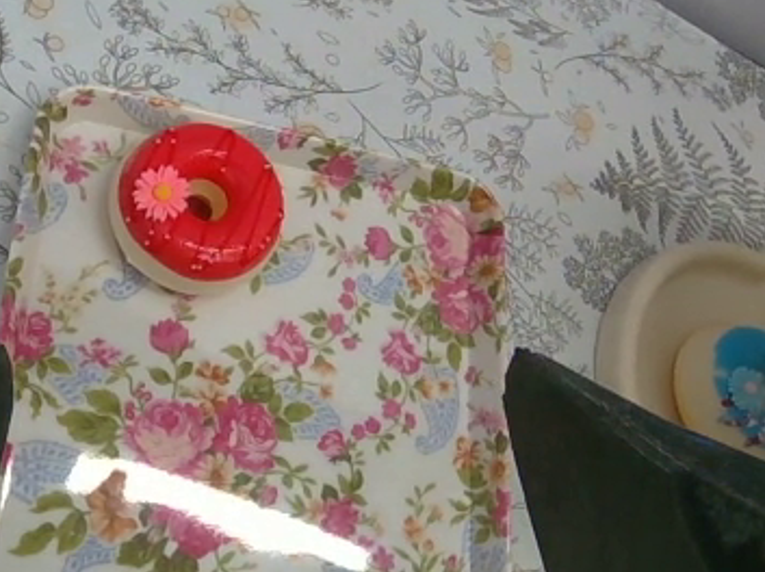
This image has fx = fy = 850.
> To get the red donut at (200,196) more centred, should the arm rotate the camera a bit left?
yes
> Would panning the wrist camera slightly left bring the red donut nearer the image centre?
yes
